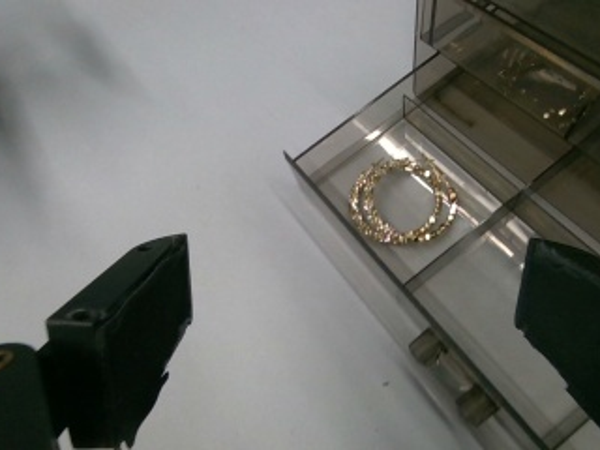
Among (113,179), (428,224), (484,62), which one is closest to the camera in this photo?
(484,62)

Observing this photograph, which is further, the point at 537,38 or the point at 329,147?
the point at 329,147

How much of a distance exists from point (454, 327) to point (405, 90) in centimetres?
12.9

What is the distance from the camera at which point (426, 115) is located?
0.694 ft

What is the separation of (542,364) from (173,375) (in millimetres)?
154

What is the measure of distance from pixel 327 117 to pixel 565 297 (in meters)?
0.171

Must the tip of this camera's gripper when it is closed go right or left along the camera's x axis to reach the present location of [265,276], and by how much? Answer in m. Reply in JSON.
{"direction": "left", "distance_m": 0.029}

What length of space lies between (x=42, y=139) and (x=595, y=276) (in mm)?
304

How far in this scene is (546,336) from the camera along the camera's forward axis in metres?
0.083

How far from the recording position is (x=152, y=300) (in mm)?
75

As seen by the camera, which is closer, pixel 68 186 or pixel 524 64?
pixel 524 64

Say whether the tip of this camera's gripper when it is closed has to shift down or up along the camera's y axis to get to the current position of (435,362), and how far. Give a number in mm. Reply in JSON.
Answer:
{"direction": "down", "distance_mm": 45}

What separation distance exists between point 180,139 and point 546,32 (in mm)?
189

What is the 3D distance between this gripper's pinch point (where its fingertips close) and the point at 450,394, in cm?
7.9

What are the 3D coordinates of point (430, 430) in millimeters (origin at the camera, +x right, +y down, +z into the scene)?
(50, 78, 153)

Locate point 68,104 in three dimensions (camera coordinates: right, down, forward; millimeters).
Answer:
(-156, -82, 279)

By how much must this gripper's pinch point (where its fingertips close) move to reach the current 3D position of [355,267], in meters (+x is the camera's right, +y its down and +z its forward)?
(0.013, 0.013, 0.074)

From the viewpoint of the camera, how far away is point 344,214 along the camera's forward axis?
199 millimetres

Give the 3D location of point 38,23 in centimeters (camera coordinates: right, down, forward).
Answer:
(-20.7, -16.0, 32.7)

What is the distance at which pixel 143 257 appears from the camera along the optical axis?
80 millimetres

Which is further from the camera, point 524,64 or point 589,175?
point 589,175

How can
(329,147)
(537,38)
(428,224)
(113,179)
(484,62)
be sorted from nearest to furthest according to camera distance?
(537,38) < (484,62) < (428,224) < (329,147) < (113,179)

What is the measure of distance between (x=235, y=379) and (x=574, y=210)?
165 mm

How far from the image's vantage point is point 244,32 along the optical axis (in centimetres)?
27.1

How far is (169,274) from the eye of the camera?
81 mm

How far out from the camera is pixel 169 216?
222mm

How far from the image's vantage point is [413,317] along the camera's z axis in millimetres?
171
